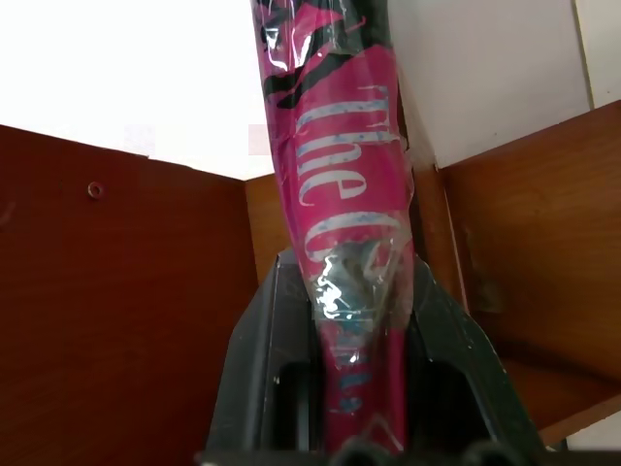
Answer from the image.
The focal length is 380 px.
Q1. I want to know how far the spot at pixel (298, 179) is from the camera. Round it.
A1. 6 centimeters

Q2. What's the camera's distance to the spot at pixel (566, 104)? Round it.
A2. 23 centimeters

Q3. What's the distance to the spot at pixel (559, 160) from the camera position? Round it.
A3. 24 centimeters

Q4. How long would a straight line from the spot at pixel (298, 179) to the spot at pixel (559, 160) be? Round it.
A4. 24 centimeters

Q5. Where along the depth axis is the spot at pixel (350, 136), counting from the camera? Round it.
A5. 6 centimeters

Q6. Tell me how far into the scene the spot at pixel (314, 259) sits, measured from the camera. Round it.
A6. 6 centimeters

